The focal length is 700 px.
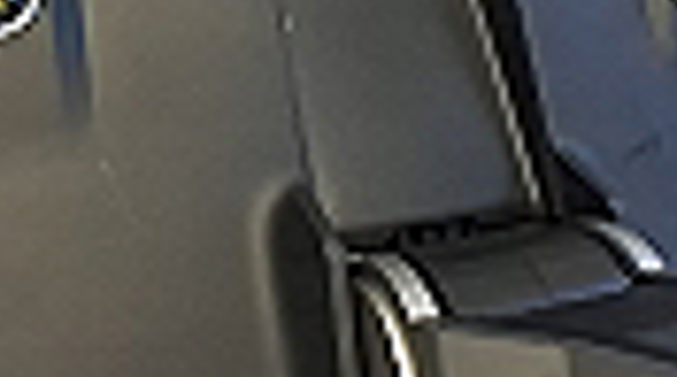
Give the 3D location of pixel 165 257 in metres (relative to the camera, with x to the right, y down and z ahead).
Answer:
(-0.101, 0.040, 0.413)

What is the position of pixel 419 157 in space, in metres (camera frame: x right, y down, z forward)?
(0.059, -0.023, 0.509)

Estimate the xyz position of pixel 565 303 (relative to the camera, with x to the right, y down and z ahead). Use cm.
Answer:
(12.5, 6.3, 39.1)

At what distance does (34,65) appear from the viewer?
403mm

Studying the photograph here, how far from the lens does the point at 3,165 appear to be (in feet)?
1.296

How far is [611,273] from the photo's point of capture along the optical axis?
41.0 centimetres

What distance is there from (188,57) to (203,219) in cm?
10.2

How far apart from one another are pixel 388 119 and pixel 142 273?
0.206 meters

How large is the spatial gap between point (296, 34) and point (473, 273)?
220 mm

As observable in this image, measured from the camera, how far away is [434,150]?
51.5 cm

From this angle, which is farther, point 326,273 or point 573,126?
point 573,126

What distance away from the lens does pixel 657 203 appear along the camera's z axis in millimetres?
542

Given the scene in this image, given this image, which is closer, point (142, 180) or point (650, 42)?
point (142, 180)

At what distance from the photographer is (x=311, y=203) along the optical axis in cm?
42.3

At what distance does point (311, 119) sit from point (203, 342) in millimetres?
169

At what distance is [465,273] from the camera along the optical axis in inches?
15.28

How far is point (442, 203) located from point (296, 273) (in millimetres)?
140

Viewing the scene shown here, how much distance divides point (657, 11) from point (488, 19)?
0.484ft

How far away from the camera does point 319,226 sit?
0.406 m

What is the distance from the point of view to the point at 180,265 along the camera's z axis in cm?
41.4
